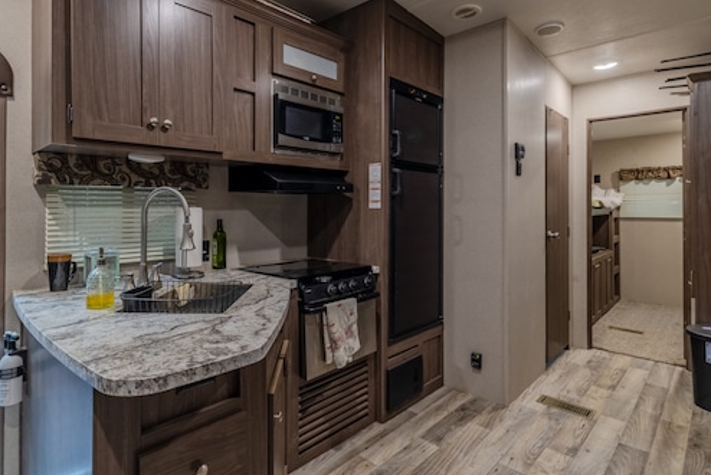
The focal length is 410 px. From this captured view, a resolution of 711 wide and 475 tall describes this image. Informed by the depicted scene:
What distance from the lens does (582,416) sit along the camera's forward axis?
111 inches

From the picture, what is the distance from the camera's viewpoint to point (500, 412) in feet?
9.25

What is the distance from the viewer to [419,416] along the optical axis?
2.70m

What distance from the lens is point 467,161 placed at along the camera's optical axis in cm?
295

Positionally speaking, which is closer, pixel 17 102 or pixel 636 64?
pixel 17 102

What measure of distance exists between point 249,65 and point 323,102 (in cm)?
53

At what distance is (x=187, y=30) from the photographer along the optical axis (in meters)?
1.75

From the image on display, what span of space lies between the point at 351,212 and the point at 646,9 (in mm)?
2283

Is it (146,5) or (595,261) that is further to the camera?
(595,261)

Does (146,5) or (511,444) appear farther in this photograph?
(511,444)

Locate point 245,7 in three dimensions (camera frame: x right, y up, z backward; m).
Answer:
(-0.57, 1.17, -1.96)

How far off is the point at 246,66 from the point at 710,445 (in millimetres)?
3270

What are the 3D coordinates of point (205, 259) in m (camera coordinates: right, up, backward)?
(-0.89, -0.13, -2.31)

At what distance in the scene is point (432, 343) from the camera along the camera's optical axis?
9.87 feet

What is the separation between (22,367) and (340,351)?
1.40 m

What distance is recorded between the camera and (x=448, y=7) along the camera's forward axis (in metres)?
2.58

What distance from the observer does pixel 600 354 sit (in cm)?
403

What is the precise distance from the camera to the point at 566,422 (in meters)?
2.73

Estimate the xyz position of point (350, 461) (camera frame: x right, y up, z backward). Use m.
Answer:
(-0.04, -1.16, -2.20)

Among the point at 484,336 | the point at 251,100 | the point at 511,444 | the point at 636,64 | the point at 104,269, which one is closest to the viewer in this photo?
the point at 104,269

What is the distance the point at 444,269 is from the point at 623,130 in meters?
4.11

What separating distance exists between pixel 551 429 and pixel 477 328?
70 centimetres

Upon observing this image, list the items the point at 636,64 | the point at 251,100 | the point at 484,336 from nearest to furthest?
the point at 251,100, the point at 484,336, the point at 636,64
